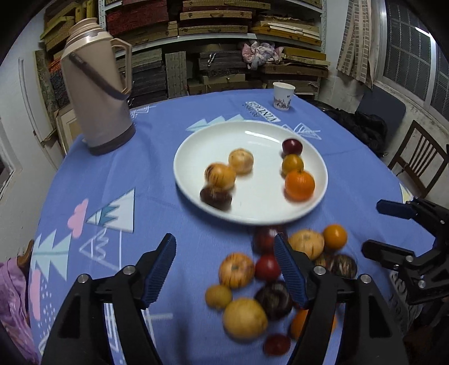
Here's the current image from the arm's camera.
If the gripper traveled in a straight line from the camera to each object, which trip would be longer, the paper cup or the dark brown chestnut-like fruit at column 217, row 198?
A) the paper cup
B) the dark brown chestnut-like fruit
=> A
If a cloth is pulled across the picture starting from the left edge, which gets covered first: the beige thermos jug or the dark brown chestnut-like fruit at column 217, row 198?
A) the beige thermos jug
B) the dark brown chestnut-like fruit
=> A
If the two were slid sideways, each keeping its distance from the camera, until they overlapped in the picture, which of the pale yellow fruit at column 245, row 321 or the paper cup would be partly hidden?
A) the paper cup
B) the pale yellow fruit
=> A
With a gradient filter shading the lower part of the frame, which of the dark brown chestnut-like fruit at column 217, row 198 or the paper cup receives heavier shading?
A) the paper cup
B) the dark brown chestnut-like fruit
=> B
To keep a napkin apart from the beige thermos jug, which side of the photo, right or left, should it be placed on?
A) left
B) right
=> B
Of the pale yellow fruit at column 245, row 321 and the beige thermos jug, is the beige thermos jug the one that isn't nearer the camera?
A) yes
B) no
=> A
